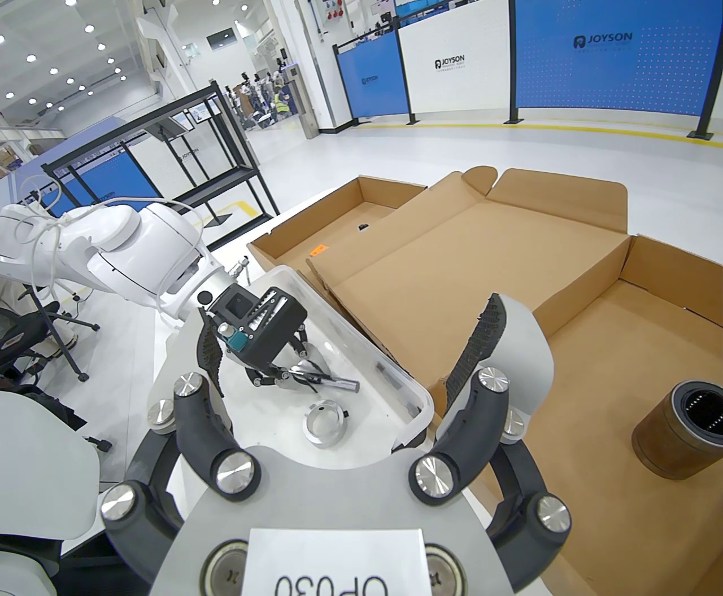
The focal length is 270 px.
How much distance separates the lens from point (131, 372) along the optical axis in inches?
61.78

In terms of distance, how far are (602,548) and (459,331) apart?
0.652ft

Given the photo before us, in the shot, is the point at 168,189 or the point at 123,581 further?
the point at 168,189

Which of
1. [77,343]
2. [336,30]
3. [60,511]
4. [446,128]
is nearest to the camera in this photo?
[60,511]

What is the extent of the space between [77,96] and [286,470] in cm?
682.4

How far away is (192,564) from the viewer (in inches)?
1.89

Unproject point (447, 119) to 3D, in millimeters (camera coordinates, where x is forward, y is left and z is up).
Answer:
(3035, -1156, 2044)

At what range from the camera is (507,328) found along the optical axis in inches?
3.36

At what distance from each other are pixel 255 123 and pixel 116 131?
14.376 feet

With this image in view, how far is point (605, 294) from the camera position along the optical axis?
313 millimetres

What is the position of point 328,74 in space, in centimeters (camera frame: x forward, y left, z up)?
(387.1, 28.1, 327.4)

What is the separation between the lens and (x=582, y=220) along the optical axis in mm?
322

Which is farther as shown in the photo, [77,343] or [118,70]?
[118,70]

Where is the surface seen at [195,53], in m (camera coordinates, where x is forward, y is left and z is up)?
(4.215, 2.512, 4.017)

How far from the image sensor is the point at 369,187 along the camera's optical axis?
25.80 inches

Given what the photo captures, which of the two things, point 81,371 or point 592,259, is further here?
point 81,371

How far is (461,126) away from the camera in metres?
2.771

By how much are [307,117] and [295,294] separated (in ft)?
15.955

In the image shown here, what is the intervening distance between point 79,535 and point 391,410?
42.2 centimetres

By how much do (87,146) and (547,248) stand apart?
65.06 inches

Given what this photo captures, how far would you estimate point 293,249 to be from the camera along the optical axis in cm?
62.3

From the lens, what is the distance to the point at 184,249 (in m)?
0.288

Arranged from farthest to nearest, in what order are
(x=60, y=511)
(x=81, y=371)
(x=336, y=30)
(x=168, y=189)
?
(x=336, y=30) > (x=168, y=189) > (x=81, y=371) > (x=60, y=511)
